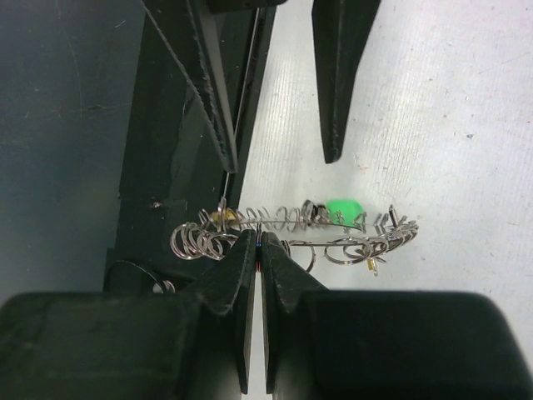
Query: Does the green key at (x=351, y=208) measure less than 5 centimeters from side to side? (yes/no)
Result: yes
